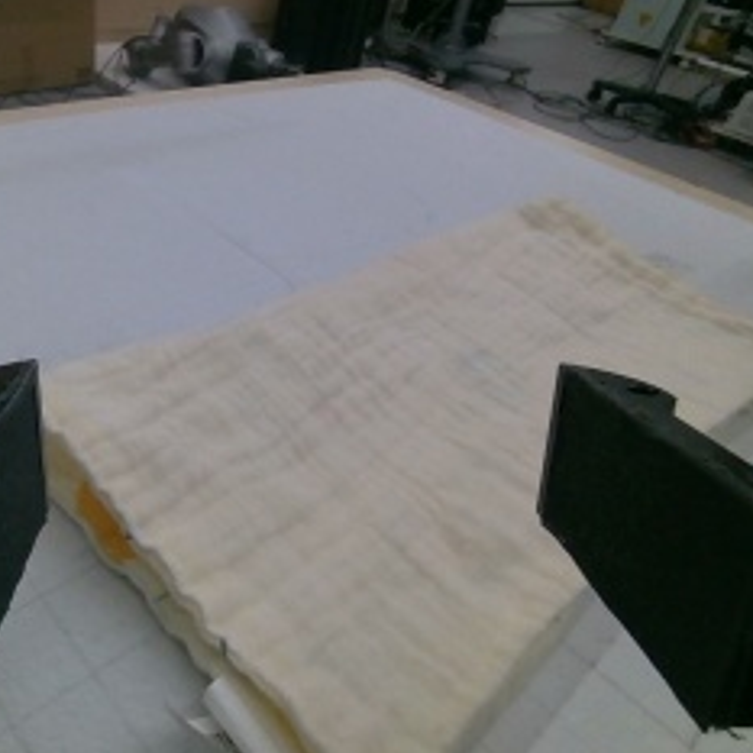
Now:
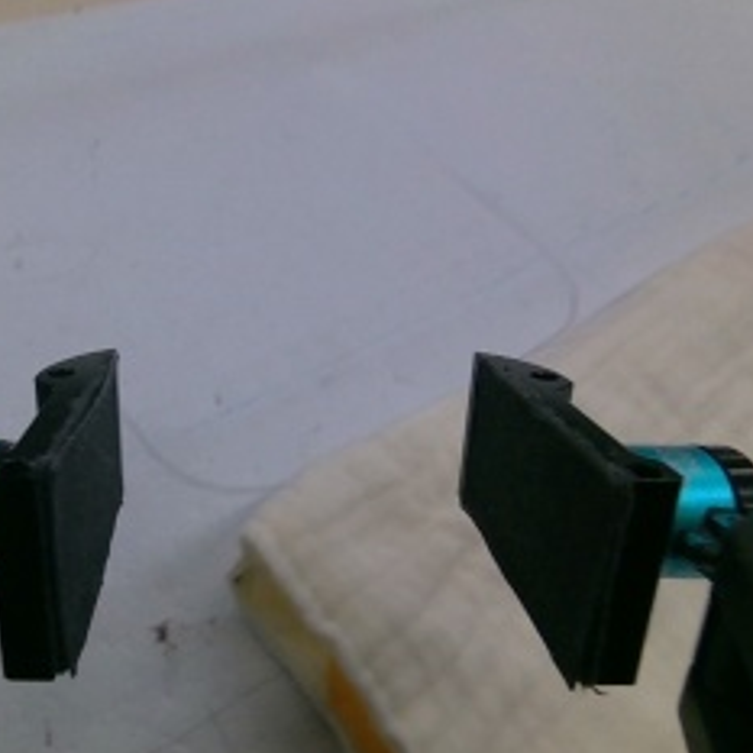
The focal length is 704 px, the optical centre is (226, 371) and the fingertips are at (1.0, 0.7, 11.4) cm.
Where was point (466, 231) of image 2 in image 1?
[221, 262]
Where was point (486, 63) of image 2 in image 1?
[248, 165]
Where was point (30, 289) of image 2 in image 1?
out of view
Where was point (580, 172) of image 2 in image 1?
[309, 227]
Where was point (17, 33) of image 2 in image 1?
out of view
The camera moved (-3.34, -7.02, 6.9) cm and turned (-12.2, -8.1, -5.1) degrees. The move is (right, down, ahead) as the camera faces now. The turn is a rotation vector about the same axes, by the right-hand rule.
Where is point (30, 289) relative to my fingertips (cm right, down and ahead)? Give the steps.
Same point in image 1: out of view, so can't triangulate
Depth ≈ 19.4 cm
Right of the camera = (x - centre x) · depth / focal length = (30 - 226) · 19.4 / 704 = -5.4 cm
Down from the camera = (y - centre y) · depth / focal length = (289 - 371) · 19.4 / 704 = -2.3 cm
From the fingertips = (right, down, depth) - fingertips = (-5.4, -2.3, 19.4) - (1.0, 0.7, 11.4) = (-6.4, -3.0, 8.0) cm
Between the fingers? no
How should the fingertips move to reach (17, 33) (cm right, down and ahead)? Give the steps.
Same point in image 1: out of view, so can't triangulate
Depth ≈ 28.1 cm
Right of the camera = (x - centre x) · depth / focal length = (17 - 226) · 28.1 / 704 = -8.3 cm
Down from the camera = (y - centre y) · depth / focal length = (33 - 371) · 28.1 / 704 = -13.5 cm
From the fingertips = (right, down, depth) - fingertips = (-8.3, -13.5, 28.1) - (1.0, 0.7, 11.4) = (-9.3, -14.2, 16.7) cm
Between the fingers? no
